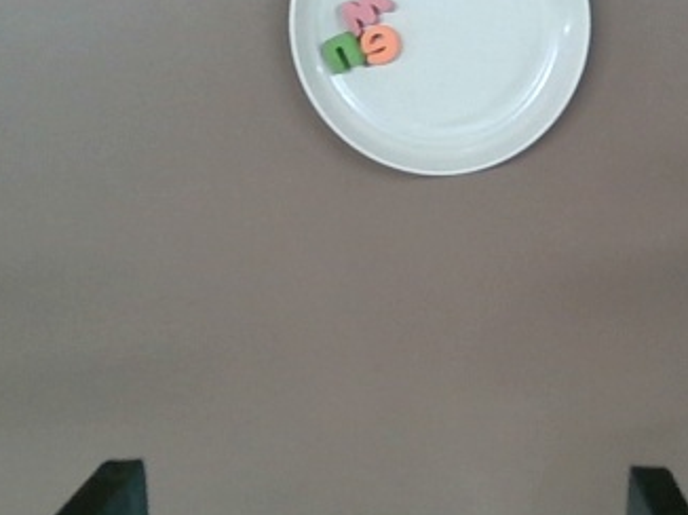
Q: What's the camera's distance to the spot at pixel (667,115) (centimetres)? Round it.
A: 55 centimetres
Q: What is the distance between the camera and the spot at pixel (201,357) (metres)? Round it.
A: 0.65 metres
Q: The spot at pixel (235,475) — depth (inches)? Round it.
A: 27 inches
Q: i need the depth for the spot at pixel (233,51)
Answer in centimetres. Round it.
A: 57 centimetres
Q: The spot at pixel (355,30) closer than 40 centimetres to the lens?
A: no
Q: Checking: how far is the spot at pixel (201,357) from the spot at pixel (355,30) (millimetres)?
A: 274 millimetres
